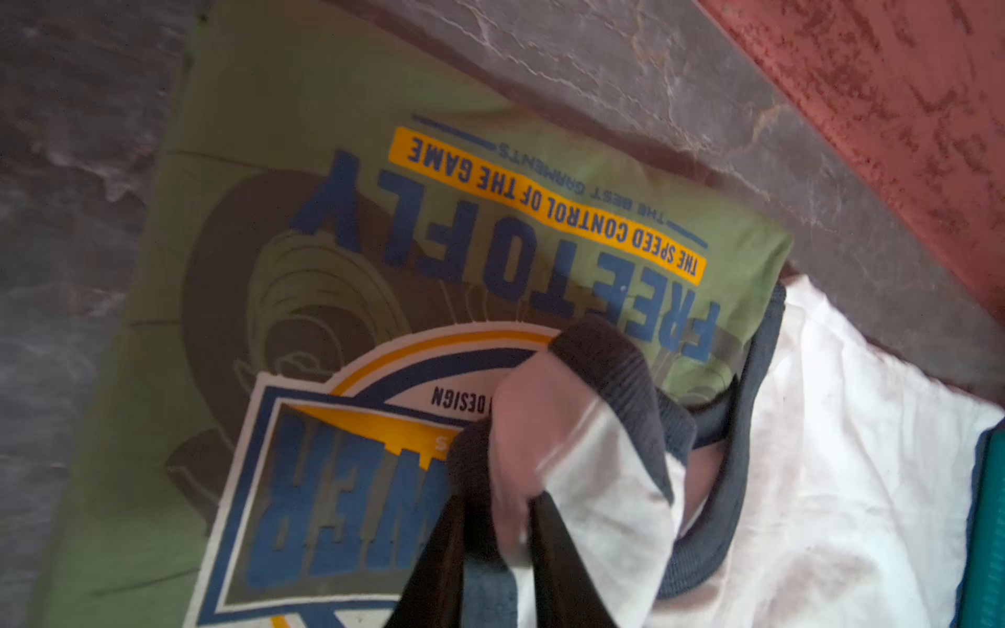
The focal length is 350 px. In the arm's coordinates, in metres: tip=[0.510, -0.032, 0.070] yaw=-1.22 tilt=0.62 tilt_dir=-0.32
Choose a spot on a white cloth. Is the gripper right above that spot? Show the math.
White cloth: pixel (849, 541)
Where the gripper would land: (496, 515)
Offset right in the picture ≈ 0.338 m
Offset up in the picture ≈ -0.124 m
Picture right, in the arm's axes = (cos(yaw), sin(yaw)) = (cos(-1.22), sin(-1.22)) = (0.344, -0.939)
Picture up, in the arm's axes = (-sin(yaw), cos(yaw)) = (0.939, 0.344)
Move = offset right × picture right + offset up × picture up = 0.338 × (0.344, -0.939) + (-0.124) × (0.939, 0.344) = (0.000, -0.360) m
New position = tip + move = (0.510, -0.032) + (0.000, -0.360) = (0.510, -0.392) m
Length of the move = √(0.000² + (-0.360)²) = 0.360 m
Lined up (within 0.02 m)? 0.360 ≥ 0.02, so no
